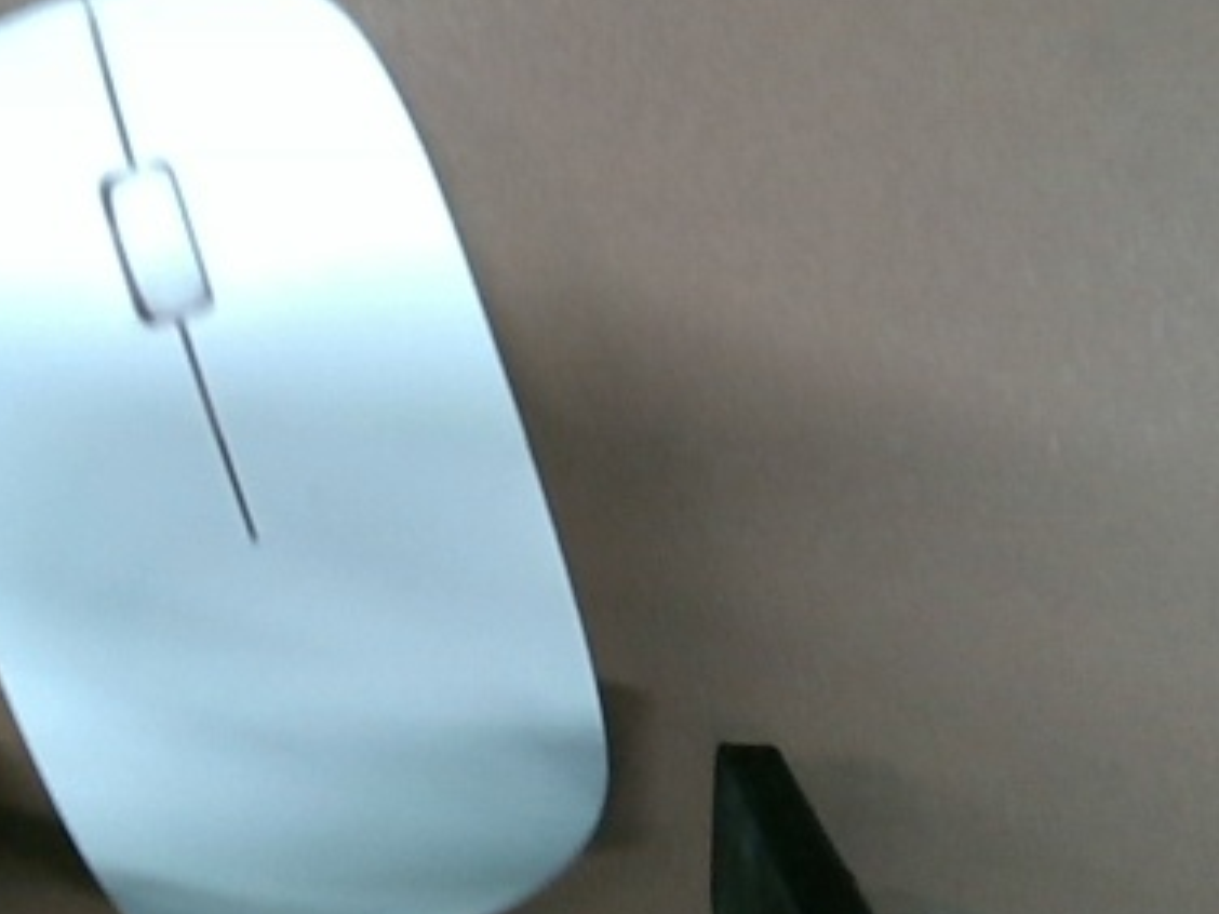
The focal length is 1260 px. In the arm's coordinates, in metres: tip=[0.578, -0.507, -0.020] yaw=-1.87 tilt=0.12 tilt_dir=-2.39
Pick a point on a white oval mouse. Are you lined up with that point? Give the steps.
White oval mouse: at (231, 471)
Going straight down, the gripper lands at: (346, 774)
Gap right in the image ~ -0.013 m
Gap up in the image ~ 0.047 m
Image right, in the arm's axes = (cos(yaw), sin(yaw)) = (cos(-1.87), sin(-1.87)) = (-0.295, -0.956)
Image up, in the arm's axes = (-sin(yaw), cos(yaw)) = (0.956, -0.295)
Move = gap right * image right + gap up * image up = -0.013 * (-0.295, -0.956) + 0.047 * (0.956, -0.295) = (0.049, -0.001) m
New position = tip + move = (0.578, -0.507) + (0.049, -0.001) = (0.627, -0.508) m
Distance to move = sqrt(0.049**2 + (-0.001)**2) = 0.049 m
Lined up (within 0.02 m)? 0.049 >= 0.02, so no
